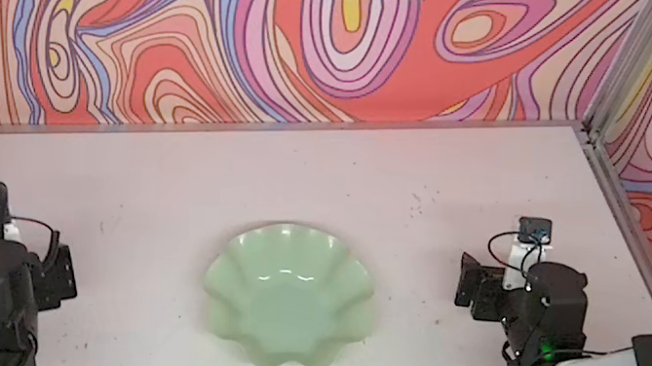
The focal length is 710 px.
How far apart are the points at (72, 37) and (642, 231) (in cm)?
97.4
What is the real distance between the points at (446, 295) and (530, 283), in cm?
26.3
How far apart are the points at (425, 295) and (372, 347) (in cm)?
12.1
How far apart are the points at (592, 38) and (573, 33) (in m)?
0.036
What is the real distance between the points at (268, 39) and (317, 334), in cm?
48.1
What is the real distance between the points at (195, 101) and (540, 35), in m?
0.577
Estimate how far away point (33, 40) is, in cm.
113.7
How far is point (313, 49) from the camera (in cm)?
117.0
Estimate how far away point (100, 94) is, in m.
1.225
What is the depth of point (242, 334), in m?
0.974
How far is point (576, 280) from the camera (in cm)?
76.8
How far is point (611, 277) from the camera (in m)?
1.060
